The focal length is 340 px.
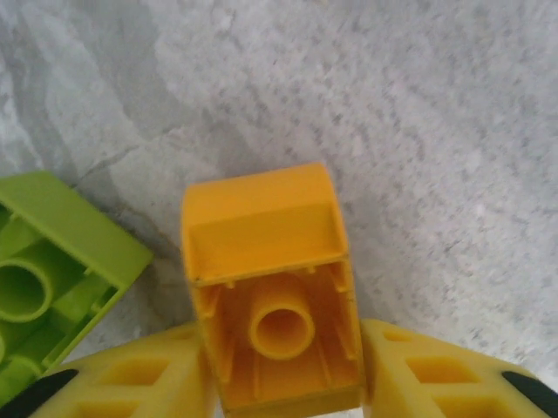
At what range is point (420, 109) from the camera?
0.084 m

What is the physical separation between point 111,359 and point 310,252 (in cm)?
4.5

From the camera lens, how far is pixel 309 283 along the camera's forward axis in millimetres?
72

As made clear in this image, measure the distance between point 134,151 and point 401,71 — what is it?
6.7cm

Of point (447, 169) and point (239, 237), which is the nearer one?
point (239, 237)

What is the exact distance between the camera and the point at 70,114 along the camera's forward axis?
0.079 meters

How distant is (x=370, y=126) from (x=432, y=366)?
55mm

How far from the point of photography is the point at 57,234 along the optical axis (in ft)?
0.211

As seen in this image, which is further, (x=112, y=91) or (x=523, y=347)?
(x=523, y=347)

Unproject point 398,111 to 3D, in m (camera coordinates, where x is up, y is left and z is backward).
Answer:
(0.024, -0.028, -0.084)

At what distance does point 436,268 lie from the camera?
3.70 inches

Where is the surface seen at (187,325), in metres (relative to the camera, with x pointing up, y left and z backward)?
(-0.029, 0.024, -0.084)

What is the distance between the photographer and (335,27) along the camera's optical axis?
0.079 m

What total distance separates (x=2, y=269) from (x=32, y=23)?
5.3 centimetres

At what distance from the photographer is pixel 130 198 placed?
0.084 meters

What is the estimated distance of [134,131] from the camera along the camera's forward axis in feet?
0.266

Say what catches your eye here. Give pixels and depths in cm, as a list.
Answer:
- lime green brick (53, 279): 6.8 cm
- orange-yellow brick (266, 261): 6.3 cm
